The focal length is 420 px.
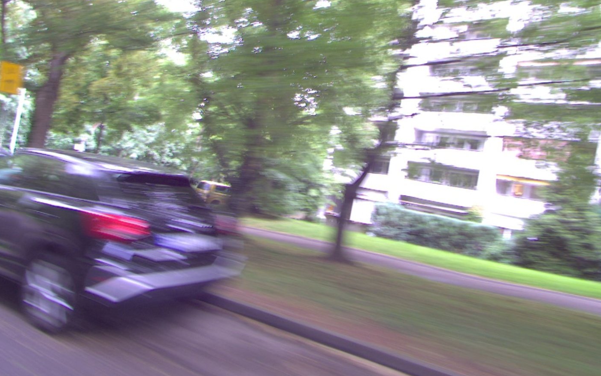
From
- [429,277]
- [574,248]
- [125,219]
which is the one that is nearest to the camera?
[125,219]

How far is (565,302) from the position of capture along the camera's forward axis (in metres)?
8.80

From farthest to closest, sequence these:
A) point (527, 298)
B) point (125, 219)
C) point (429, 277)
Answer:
point (429, 277)
point (527, 298)
point (125, 219)

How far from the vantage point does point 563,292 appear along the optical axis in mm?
10282

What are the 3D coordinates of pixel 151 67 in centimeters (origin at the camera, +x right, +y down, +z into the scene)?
(-754, -590, 2194)

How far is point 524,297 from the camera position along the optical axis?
8.91 meters

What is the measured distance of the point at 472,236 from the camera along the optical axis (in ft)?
68.2

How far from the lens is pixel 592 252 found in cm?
1693

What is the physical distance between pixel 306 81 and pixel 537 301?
662 cm

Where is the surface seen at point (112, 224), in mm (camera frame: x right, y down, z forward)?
(-1536, 287, 3574)

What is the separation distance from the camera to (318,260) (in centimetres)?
902

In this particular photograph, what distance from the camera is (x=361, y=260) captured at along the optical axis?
11100 millimetres

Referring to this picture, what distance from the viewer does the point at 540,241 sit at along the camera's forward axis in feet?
58.7

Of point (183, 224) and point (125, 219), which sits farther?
point (183, 224)

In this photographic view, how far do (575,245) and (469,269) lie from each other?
8050 millimetres

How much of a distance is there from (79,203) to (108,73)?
19.9m

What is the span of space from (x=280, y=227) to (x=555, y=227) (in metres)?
11.5

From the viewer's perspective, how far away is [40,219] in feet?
12.4

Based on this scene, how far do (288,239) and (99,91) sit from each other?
13.3m

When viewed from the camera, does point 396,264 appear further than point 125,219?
Yes

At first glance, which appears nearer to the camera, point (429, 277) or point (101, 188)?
point (101, 188)

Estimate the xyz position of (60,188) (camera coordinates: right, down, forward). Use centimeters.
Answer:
(-220, 0, 402)

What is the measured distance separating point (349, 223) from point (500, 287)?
424 centimetres
